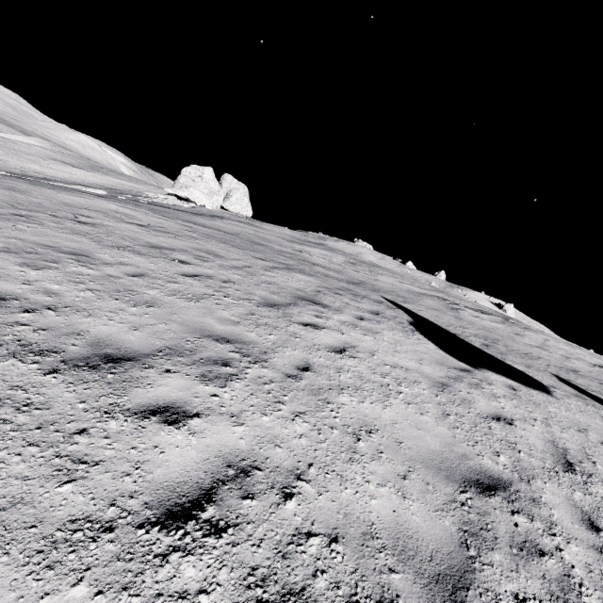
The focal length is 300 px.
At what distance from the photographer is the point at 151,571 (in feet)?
6.46

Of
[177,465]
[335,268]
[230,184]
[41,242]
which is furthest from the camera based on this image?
[230,184]

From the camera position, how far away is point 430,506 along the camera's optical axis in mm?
3197

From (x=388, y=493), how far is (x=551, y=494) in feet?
8.72

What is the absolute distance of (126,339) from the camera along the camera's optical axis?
4.19 m

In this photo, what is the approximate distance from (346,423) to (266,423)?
3.74 feet

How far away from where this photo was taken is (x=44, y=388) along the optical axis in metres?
3.01

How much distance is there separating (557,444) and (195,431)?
634 cm

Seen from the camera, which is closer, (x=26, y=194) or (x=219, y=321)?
(x=219, y=321)

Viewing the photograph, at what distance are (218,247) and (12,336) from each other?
8.26 m

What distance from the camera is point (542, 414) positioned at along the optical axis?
6598mm

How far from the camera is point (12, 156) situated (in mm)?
38344

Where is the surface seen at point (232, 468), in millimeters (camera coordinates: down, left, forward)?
(1584, 656, 2855)

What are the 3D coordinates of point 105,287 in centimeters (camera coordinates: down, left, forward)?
(-24, 351, 539)

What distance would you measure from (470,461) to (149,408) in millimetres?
4188

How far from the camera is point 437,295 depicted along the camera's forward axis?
20312 mm

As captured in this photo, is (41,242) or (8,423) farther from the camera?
(41,242)

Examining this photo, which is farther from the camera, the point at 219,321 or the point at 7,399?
the point at 219,321

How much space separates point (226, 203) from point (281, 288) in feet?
156

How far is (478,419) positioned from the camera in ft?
17.6

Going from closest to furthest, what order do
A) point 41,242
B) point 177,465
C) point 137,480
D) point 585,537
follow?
point 137,480
point 177,465
point 585,537
point 41,242

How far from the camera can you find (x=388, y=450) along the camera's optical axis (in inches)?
150

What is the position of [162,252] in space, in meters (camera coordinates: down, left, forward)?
(-1.33, 3.81, 8.26)
